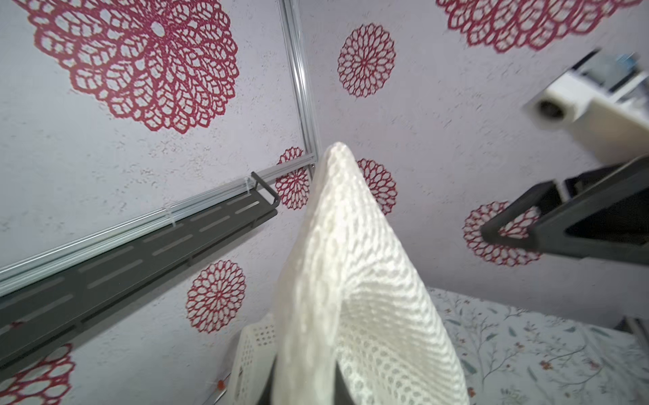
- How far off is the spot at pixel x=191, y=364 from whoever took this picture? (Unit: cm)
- About 52.8 centimeters from the camera.
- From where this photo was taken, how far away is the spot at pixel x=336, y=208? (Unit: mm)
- Depth: 78 millimeters.
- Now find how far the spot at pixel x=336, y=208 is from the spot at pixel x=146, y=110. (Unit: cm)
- Best guess: 50.8 centimeters.
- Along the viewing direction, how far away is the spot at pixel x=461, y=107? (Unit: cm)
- Maybe 54.5 centimeters.
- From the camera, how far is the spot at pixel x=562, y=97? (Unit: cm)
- Its depth is about 15.0 centimeters.
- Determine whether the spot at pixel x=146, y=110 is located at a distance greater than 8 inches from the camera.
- Yep
